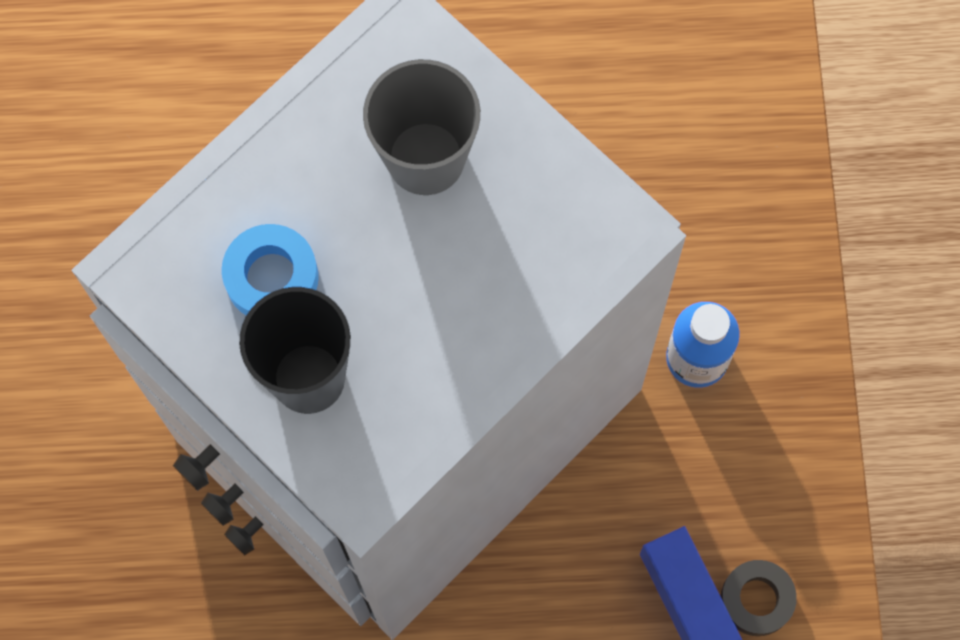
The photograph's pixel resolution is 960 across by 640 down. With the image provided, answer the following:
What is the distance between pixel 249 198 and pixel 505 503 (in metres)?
0.382

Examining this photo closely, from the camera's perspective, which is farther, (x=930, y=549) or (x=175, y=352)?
(x=930, y=549)

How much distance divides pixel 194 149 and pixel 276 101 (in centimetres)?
45.1

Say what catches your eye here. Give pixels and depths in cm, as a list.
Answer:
- bottle (702, 344): 163.0 cm

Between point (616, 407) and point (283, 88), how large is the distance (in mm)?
468

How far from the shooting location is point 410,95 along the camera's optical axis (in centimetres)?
129.8

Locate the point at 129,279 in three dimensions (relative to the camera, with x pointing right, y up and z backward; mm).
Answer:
(-228, 26, -1310)

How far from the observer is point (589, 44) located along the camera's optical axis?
180.4 centimetres

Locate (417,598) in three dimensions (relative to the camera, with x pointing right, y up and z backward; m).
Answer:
(-0.049, -0.220, -1.592)

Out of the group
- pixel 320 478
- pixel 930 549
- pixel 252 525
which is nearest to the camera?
pixel 320 478

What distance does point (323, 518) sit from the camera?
4.154 feet

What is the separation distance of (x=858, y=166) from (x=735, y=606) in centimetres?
94.2

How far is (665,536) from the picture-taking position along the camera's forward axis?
1633 mm

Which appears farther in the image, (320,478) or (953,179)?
(953,179)

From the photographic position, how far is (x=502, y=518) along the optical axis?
1.633 m

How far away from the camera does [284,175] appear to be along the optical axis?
132.9 centimetres

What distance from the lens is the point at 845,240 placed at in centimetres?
242.5

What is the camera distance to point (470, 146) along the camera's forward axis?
4.129 ft
